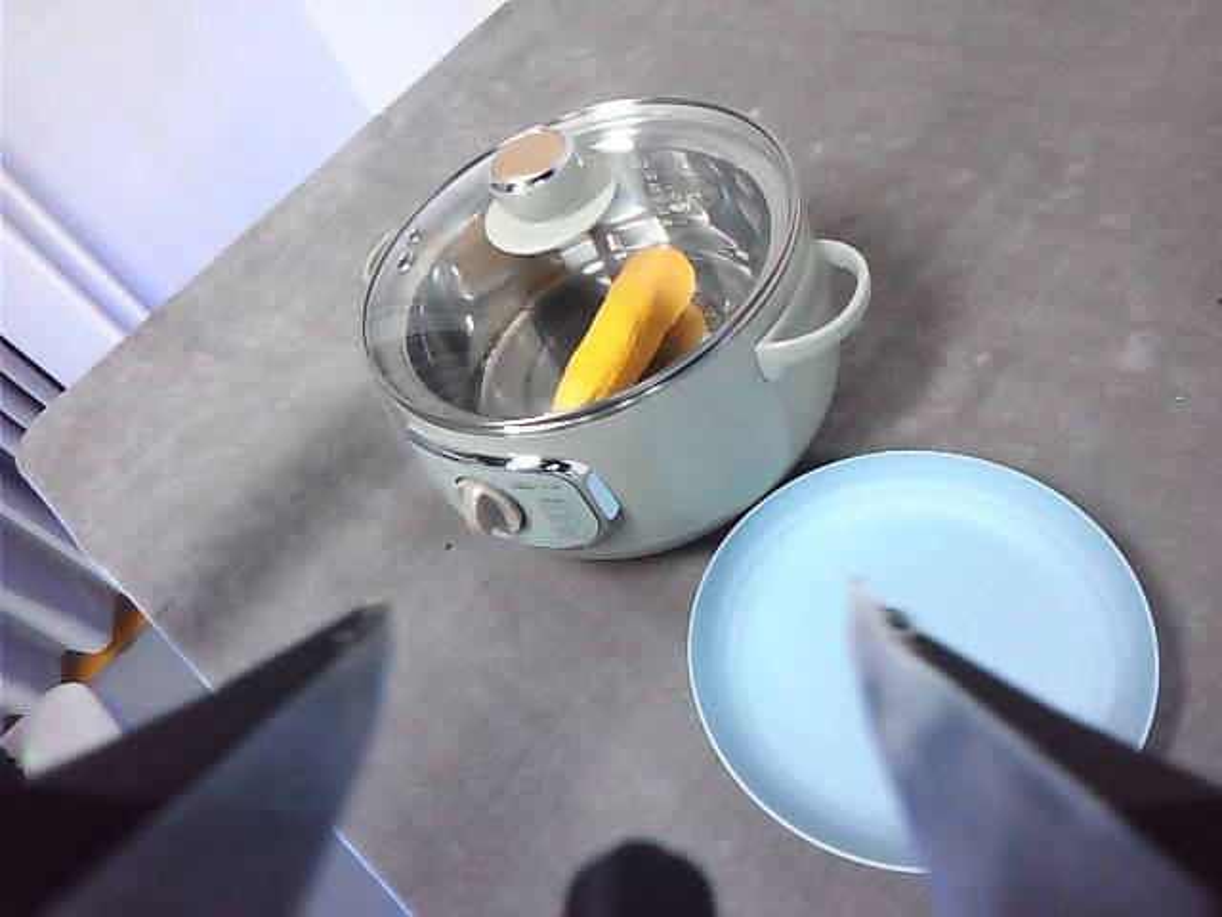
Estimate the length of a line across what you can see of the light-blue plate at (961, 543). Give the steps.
Physical span ≈ 19.8 cm
Edge pixels: (718, 753), (1105, 534)
Span in pixels = sqrt((1105 - 718)^2 + (753 - 534)^2) = 445 px
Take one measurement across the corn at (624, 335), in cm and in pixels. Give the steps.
Physical span ≈ 3.9 cm
Edge pixels: (596, 317), (653, 355)
Span in pixels = sqrt((653 - 596)^2 + (355 - 317)^2) = 69 px
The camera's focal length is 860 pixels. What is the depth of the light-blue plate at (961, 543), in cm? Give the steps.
Depth = focal length * physical span / span in pixels = 860 * 19.8 / 445 = 38.3 cm
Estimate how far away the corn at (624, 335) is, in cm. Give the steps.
Depth = focal length * physical span / span in pixels = 860 * 3.9 / 69 = 48.6 cm
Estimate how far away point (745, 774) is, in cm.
37.8
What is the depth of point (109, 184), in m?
1.312
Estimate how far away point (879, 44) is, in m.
0.693
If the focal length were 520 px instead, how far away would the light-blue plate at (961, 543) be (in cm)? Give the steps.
Depth = focal length * physical span / span in pixels = 520 * 19.8 / 445 = 23.1 cm
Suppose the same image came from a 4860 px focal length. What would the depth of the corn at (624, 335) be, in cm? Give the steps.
Depth = focal length * physical span / span in pixels = 4860 * 3.9 / 69 = 274.7 cm
